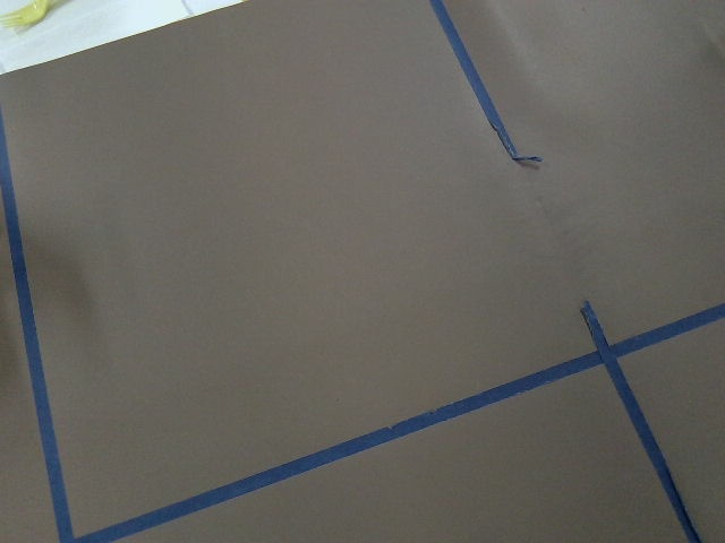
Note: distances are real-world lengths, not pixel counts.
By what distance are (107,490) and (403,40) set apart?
42.8cm

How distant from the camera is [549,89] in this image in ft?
1.467

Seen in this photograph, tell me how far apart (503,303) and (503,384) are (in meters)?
0.060

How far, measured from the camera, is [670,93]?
0.443 meters

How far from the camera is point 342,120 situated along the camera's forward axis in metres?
0.443

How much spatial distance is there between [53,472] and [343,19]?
432mm

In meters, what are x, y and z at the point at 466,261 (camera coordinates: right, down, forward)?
(0.079, -0.010, 0.406)

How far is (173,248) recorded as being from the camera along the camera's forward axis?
0.415m

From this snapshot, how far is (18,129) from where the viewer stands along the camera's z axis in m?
0.448

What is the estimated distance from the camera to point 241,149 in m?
0.438

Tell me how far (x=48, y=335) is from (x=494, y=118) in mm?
393

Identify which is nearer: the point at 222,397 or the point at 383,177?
the point at 222,397

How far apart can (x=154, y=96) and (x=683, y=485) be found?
1.662 feet

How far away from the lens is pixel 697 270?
399 millimetres

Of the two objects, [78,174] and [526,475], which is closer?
[526,475]

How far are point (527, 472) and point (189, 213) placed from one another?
31.9 centimetres

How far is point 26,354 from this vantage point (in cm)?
39.4

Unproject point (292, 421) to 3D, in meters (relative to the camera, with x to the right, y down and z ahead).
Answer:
(-0.050, 0.105, 0.376)

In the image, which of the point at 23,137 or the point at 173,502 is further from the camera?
the point at 23,137

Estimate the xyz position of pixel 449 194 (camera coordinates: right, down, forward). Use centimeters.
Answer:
(6.9, -6.5, 42.2)

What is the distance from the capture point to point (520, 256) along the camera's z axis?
0.406m
